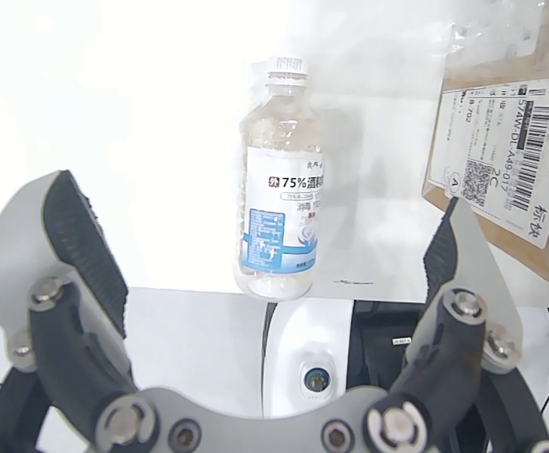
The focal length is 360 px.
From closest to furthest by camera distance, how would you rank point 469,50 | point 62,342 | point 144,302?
point 62,342 < point 469,50 < point 144,302

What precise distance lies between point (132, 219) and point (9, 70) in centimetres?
16.0

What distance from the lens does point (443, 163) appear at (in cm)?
28.0

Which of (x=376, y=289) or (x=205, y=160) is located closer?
(x=205, y=160)

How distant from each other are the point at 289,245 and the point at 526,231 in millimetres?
143

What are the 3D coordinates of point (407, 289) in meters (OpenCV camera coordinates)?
(0.128, 0.059, 0.356)

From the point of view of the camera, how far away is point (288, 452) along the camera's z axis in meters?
0.057

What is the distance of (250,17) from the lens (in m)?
0.263

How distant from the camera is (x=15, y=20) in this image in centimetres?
25.5

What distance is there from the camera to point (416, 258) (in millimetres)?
344

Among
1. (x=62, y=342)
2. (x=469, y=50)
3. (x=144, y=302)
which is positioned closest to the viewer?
(x=62, y=342)

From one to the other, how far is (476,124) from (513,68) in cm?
4.3

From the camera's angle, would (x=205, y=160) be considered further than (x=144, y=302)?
No

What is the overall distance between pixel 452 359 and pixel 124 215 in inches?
11.67

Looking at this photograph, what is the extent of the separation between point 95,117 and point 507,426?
1.039ft

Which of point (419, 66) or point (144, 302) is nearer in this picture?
point (419, 66)

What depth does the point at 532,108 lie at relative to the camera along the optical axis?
0.609 ft

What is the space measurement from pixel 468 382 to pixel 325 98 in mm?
254

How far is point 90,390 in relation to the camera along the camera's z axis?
0.066m

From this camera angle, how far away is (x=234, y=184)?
0.311 m

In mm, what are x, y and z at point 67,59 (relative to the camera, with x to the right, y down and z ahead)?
(-168, -134, 268)

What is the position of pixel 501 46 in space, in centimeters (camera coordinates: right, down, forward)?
(14.5, -11.4, 21.5)

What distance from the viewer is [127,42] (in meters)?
0.266
